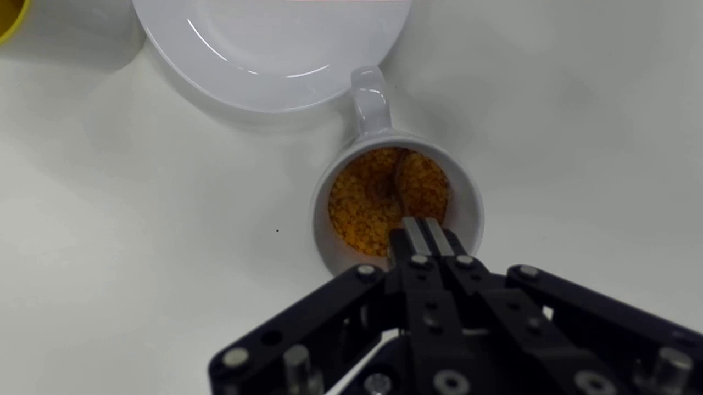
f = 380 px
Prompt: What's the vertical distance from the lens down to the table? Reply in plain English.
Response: It's 28.6cm up.

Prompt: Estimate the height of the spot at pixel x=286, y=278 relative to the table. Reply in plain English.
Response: Its height is 0.0cm.

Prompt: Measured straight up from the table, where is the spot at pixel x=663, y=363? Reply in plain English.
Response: Its height is 20.8cm.

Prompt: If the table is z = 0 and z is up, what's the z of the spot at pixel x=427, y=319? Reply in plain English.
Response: It's 20.5cm up.

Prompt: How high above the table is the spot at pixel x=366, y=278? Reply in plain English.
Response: It's 17.9cm up.

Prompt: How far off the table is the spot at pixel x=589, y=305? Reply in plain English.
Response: It's 18.9cm up.

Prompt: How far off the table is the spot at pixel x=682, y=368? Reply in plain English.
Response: Its height is 21.2cm.

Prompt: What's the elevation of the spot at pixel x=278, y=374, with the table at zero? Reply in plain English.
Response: Its height is 21.2cm.

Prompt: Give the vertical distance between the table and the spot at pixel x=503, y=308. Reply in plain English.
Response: Its height is 19.8cm.

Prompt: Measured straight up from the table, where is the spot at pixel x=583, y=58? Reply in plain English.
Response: It's 0.0cm up.

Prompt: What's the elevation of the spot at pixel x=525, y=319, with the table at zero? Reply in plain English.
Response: It's 20.3cm up.

